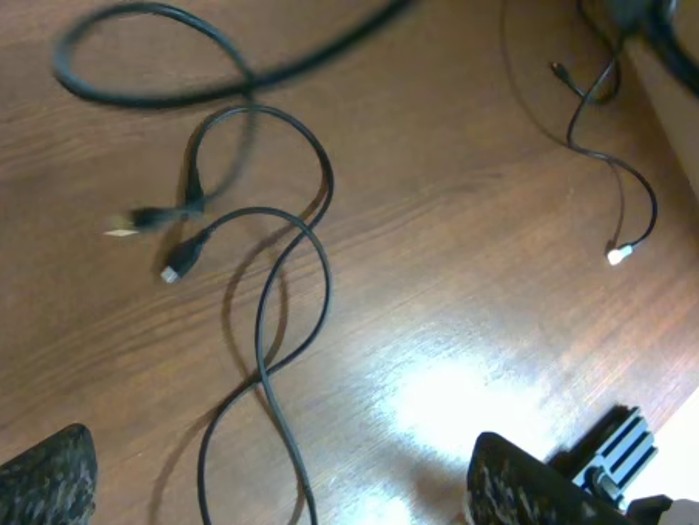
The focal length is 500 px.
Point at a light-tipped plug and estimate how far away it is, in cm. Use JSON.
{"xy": [184, 255], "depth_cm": 42.7}
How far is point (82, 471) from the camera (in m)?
0.089
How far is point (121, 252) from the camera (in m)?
0.409
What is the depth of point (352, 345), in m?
0.479
